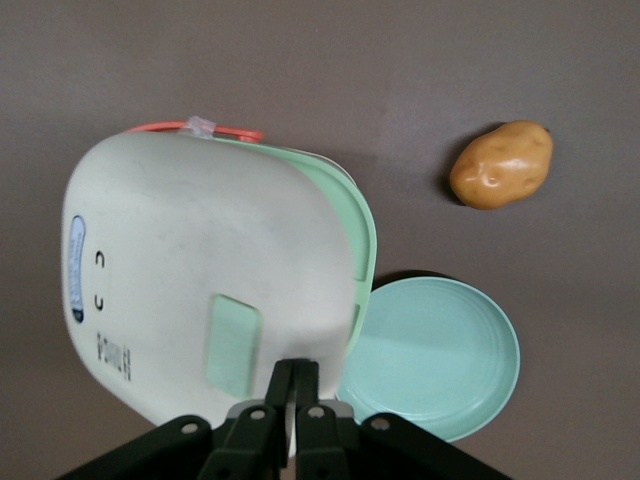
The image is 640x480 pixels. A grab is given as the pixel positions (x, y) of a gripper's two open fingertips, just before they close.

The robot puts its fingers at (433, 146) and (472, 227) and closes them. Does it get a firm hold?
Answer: No

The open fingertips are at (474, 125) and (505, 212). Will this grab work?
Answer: Yes

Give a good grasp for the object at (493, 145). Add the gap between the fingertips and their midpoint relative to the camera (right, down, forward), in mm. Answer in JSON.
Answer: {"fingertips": [[478, 123], [514, 209]], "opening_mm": 86, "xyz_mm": [158, -67, 352]}

